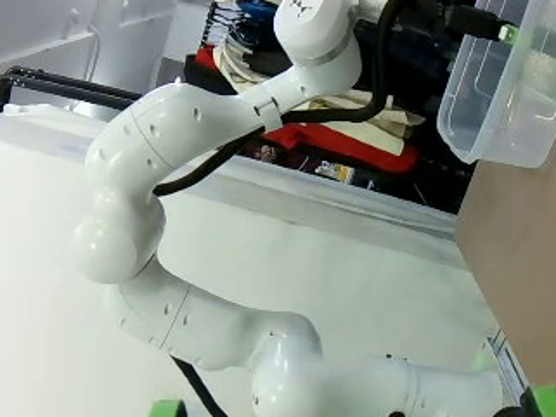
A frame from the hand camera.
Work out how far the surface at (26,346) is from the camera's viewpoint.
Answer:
87.3in
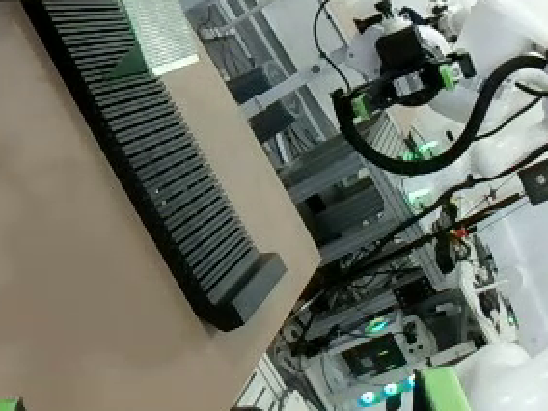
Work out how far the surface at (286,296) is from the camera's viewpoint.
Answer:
39.2in
